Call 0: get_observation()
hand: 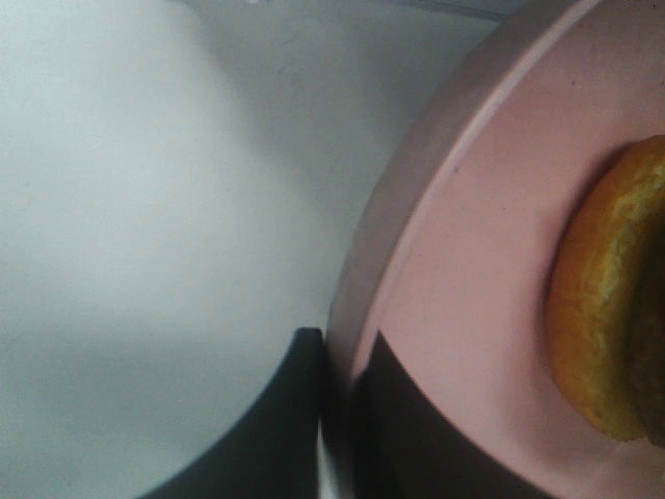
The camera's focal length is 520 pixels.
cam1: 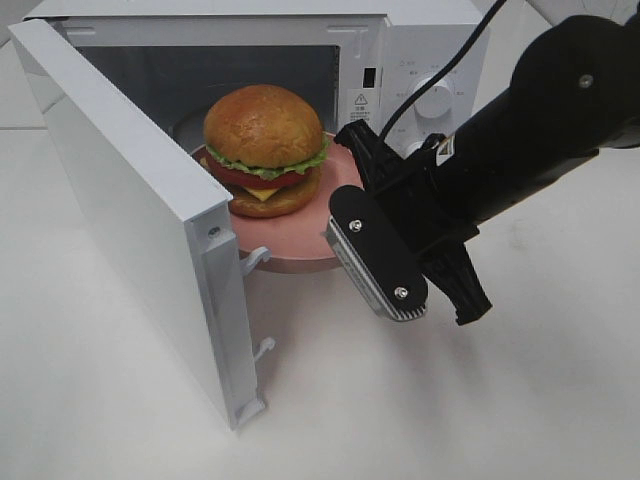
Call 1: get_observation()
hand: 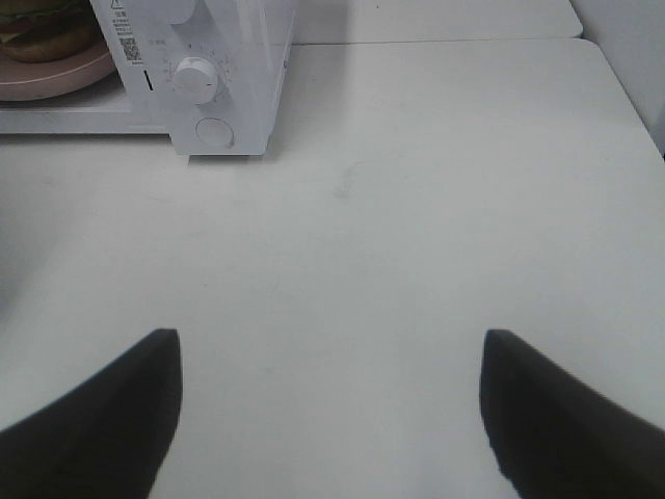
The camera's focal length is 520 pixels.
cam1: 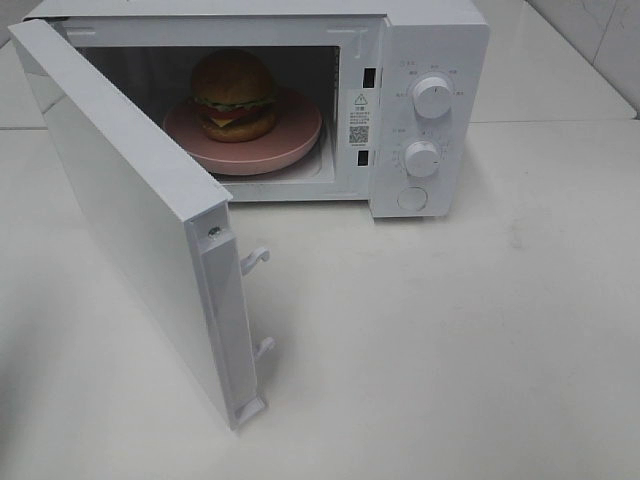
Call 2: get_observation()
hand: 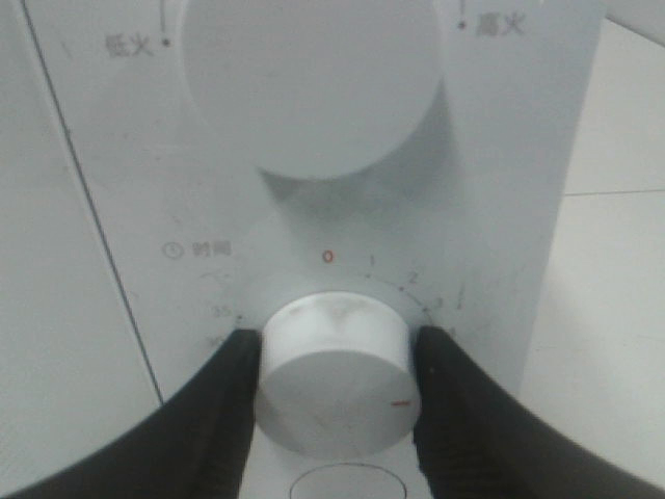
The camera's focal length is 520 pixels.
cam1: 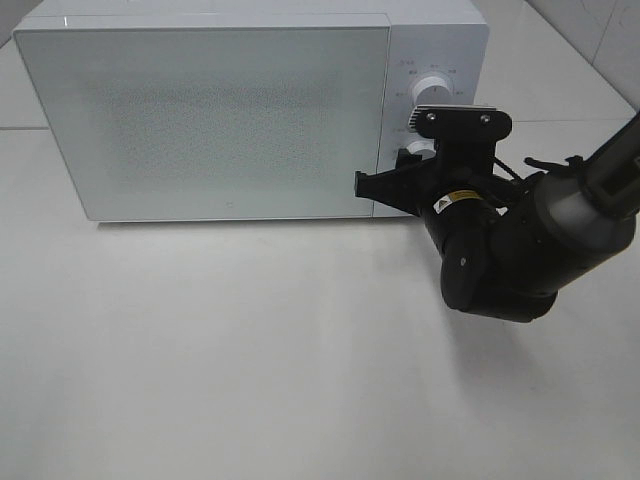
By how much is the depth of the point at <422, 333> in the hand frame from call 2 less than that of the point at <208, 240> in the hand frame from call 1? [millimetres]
360 millimeters

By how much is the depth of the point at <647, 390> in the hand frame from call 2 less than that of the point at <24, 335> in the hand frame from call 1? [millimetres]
168 millimeters

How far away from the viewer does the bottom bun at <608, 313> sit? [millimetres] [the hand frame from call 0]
About 129 millimeters

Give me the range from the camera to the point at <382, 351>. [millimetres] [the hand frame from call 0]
About 103 millimeters

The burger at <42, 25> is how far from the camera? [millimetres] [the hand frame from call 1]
About 561 millimeters

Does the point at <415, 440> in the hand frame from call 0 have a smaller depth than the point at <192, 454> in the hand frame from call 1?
Yes

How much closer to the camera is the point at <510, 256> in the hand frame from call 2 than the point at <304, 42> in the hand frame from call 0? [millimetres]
119 millimeters

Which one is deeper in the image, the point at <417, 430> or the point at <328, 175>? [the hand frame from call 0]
The point at <328, 175>

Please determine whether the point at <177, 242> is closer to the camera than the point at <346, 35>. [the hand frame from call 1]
Yes

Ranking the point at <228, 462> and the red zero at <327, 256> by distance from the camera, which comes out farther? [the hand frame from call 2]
The red zero at <327, 256>

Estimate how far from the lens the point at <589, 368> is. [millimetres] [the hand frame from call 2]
About 260 millimeters

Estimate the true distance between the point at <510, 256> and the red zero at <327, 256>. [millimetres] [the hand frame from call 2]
About 39 millimeters

